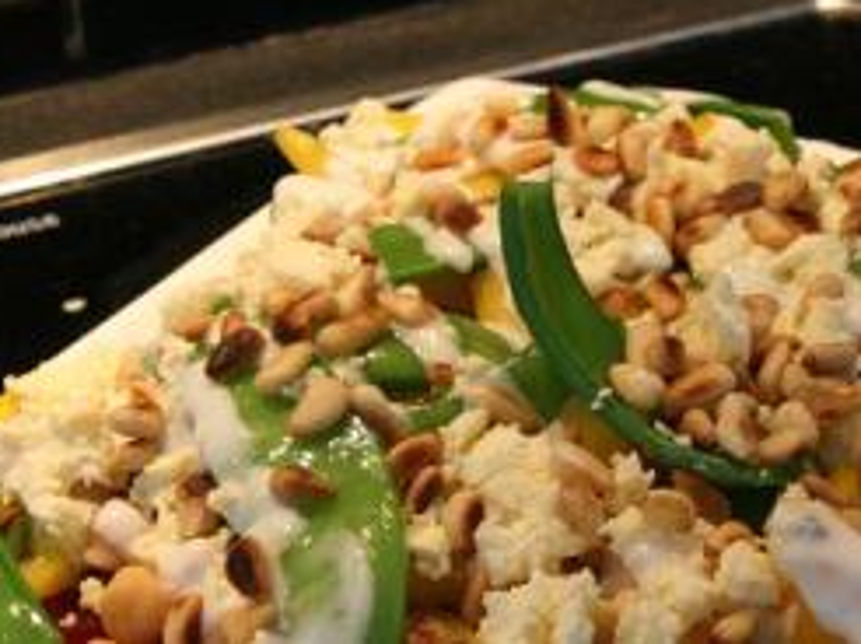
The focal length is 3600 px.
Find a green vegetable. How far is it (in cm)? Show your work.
Location: (593, 337)
Opposite edges: (502, 194), (736, 488)
Apparent size = sqrt((736 - 502)^2 + (488 - 194)^2) = 376 px
Physical size: about 7.0 cm
Depth = focal length * physical size / apparent size = 3600 * 7.0 / 376 = 67.0 cm
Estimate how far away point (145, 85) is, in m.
0.984
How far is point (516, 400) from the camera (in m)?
0.677
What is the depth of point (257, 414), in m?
0.670
